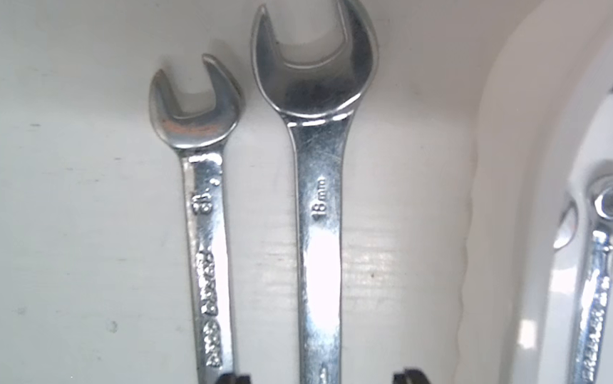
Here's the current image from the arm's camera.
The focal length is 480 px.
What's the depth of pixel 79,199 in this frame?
It's about 154 mm away.
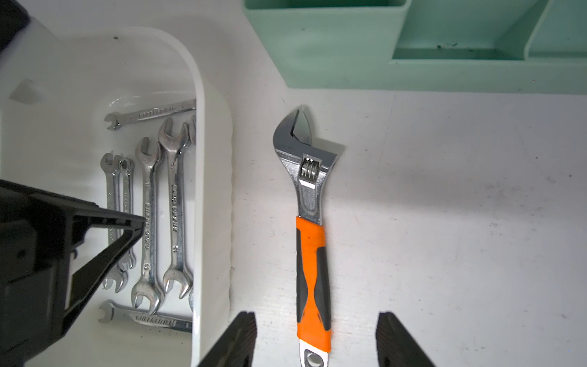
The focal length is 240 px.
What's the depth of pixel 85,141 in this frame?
It's about 243 mm away.
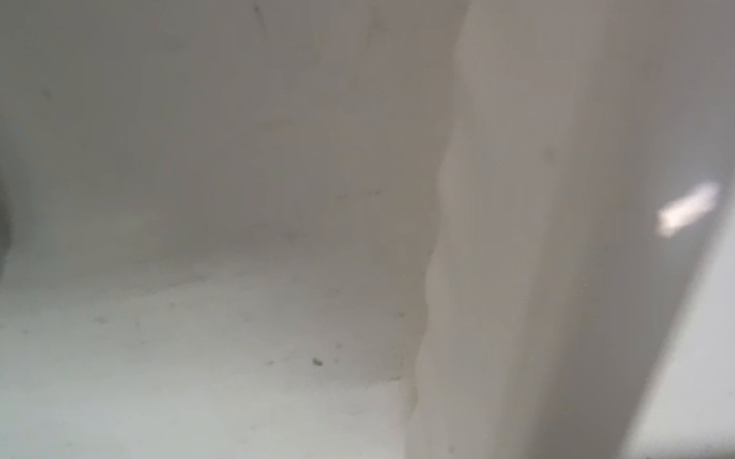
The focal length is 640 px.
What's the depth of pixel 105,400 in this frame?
It's about 110 mm away.
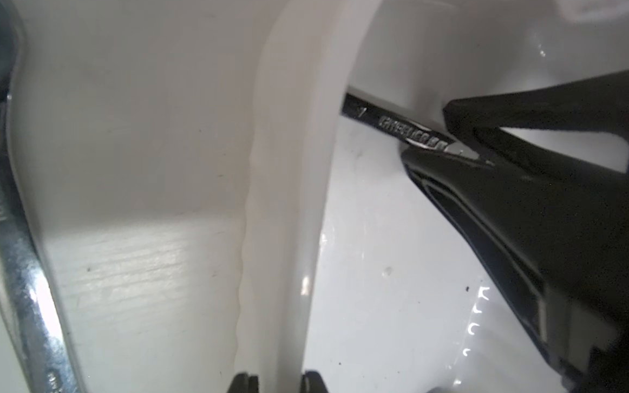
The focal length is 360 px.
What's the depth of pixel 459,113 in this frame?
It's about 136 mm away.
